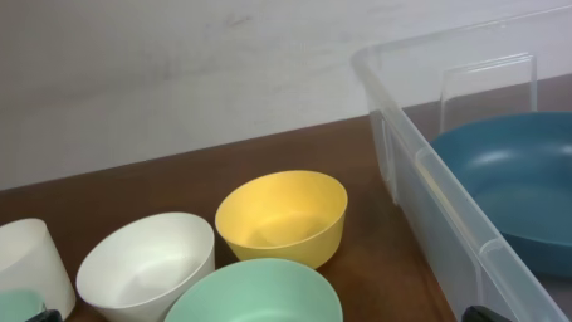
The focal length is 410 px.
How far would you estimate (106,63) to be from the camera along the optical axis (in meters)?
0.577

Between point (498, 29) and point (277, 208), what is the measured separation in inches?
11.08

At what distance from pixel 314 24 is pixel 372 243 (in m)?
0.329

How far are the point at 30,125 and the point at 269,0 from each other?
407 millimetres

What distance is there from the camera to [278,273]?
297mm

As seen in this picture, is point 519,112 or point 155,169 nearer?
point 519,112

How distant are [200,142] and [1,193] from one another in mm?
345

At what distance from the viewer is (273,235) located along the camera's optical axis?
1.322 ft

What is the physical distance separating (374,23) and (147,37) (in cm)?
31.1

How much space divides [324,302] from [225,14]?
16.67 inches

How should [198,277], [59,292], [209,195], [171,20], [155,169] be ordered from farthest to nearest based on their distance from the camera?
[155,169]
[171,20]
[209,195]
[59,292]
[198,277]

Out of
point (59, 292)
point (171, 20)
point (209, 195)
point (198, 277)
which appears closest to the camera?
point (198, 277)

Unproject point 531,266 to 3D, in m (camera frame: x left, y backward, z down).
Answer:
(-0.173, -0.289, 0.074)

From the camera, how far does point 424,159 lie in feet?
0.760

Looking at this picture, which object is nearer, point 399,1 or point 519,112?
point 519,112

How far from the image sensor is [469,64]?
0.431m

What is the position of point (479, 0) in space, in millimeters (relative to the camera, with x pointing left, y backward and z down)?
(-257, -567, -213)

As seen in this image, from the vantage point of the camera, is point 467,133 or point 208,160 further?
point 208,160

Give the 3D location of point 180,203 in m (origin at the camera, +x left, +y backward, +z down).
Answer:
(0.132, -0.501, 0.053)

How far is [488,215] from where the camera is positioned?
37.2 centimetres

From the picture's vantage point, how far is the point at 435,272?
1.043 feet

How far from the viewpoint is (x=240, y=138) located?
63.7 cm

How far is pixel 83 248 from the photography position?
454 mm
